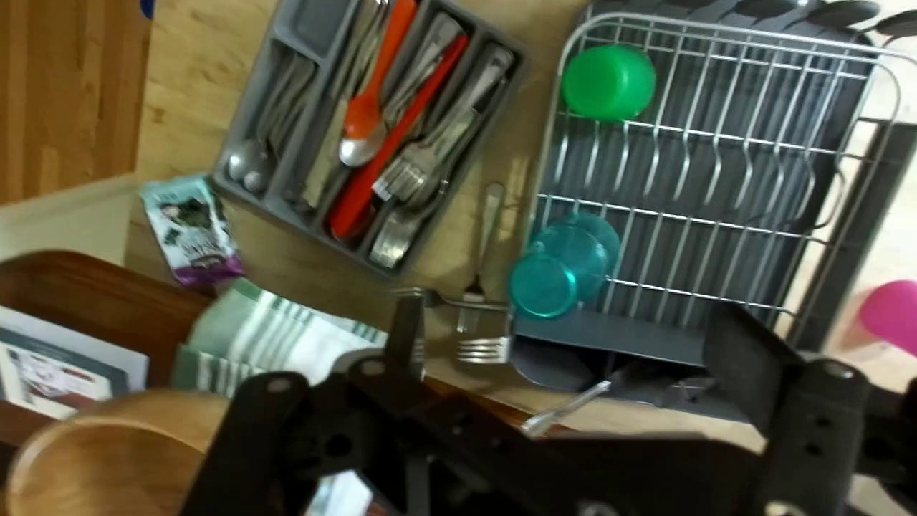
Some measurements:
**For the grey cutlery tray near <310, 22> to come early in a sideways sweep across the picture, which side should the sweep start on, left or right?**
left

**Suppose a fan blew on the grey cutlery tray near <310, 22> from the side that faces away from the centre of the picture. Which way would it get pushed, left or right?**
right

